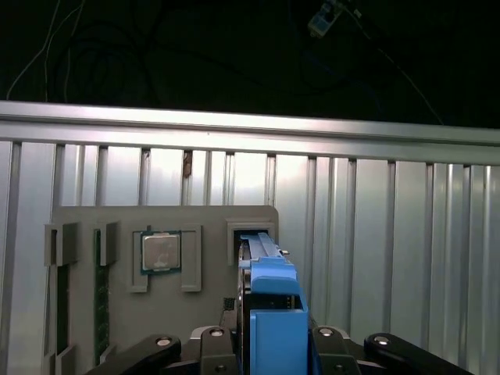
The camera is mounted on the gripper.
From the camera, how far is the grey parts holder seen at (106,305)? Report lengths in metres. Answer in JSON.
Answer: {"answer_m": 0.28}
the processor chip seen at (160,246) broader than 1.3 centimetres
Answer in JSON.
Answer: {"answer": true}
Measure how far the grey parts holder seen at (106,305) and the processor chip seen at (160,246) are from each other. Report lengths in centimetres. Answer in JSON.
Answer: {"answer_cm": 7}
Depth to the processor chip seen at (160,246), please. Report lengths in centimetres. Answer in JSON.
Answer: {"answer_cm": 27}
